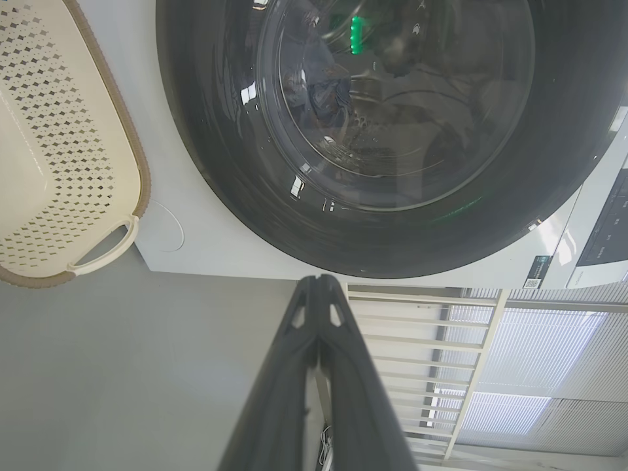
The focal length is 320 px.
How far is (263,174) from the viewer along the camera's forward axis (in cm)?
39.6

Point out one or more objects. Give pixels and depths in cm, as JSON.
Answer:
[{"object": "door", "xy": [404, 124], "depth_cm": 38.6}]

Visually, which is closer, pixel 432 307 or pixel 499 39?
pixel 499 39

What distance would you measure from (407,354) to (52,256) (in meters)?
1.819

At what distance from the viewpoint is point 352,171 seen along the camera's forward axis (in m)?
0.427

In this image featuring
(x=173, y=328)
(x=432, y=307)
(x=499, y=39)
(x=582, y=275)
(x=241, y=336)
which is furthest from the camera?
(x=432, y=307)

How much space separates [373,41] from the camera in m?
0.346

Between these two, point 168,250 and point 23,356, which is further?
point 168,250

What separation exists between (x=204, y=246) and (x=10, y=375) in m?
0.285

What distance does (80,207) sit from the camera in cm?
42.9

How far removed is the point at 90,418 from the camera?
1.653 ft

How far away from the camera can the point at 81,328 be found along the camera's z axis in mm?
491

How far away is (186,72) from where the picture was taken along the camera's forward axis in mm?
332

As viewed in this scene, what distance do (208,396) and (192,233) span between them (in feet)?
1.808

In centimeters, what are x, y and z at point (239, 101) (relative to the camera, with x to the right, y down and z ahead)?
(-8.2, -14.9, 35.3)

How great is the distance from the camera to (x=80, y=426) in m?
0.485

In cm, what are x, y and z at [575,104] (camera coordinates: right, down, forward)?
(25.2, -12.6, 28.5)

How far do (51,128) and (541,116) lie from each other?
0.575m
